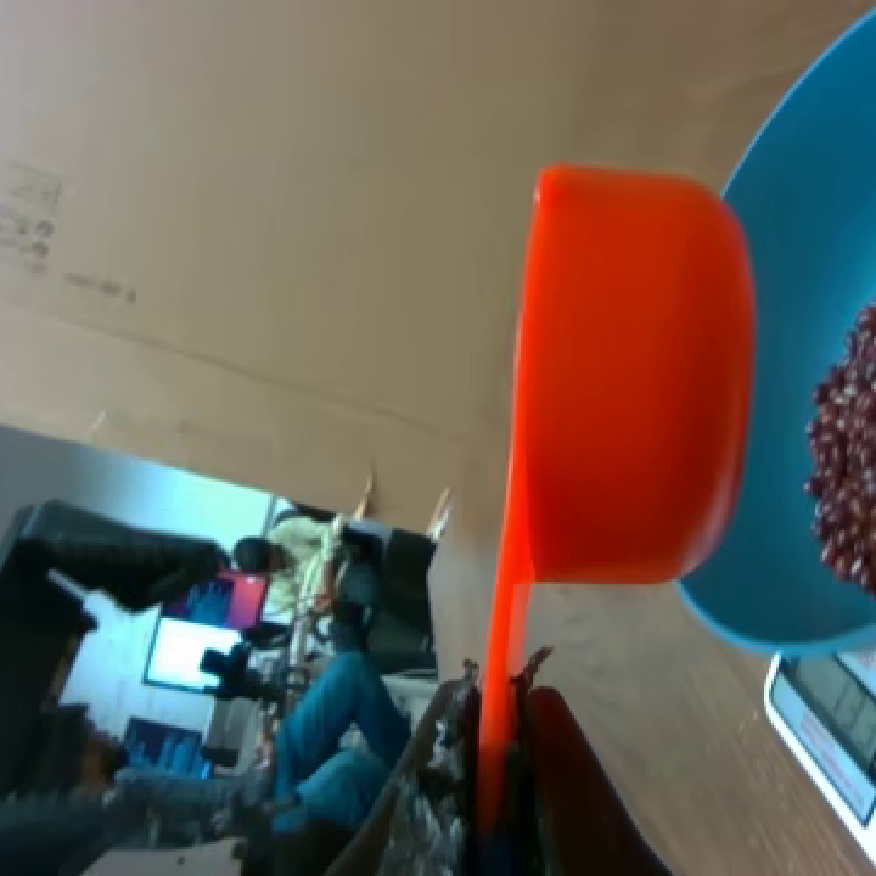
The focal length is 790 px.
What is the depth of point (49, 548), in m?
0.314
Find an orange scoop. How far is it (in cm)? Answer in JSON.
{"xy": [636, 300], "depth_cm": 9.5}
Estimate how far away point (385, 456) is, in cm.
104.6
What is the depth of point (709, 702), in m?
0.375
